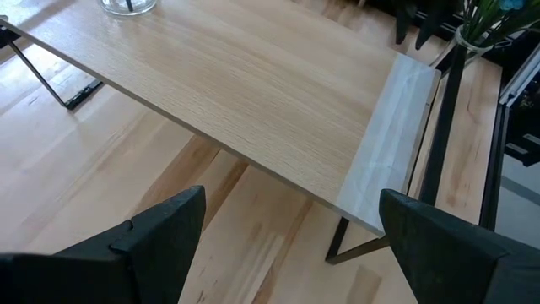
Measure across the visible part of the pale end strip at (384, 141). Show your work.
Real size ≈ 4.6 cm
Edge pixels: (366, 134), (415, 155)
Size in the image = √((415 - 366)² + (155 - 134)²) = 53 px
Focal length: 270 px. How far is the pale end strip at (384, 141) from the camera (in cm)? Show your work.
Depth = focal length · real size / size in the image = 270 · 4.6 / 53 = 23.4 cm
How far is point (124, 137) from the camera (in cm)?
35.9
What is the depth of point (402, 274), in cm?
32.6
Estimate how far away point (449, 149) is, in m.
0.422
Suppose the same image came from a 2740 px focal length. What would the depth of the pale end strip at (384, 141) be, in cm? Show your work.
Depth = focal length · real size / size in the image = 2740 · 4.6 / 53 = 237.8 cm
